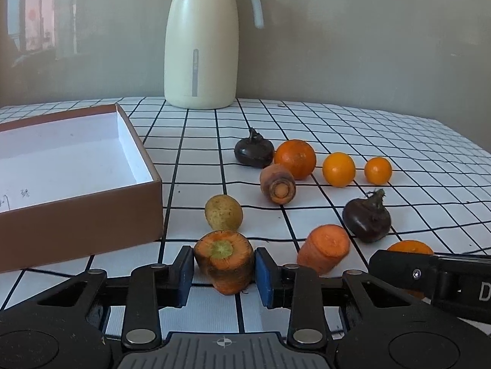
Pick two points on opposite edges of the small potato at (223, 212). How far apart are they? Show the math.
Actual size ≈ 2.7 cm
Edge pixels: (204, 212), (243, 213)
Size in pixels = √((243 − 204)² + (213 − 212)²) = 39 px
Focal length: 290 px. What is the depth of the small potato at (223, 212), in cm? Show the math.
Depth = focal length × actual size / size in pixels = 290 × 2.7 / 39 = 20.1 cm
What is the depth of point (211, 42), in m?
0.42
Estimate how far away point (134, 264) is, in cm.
17.1
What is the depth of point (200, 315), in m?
0.14
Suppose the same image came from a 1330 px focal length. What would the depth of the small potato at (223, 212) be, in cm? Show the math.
Depth = focal length × actual size / size in pixels = 1330 × 2.7 / 39 = 92.1 cm
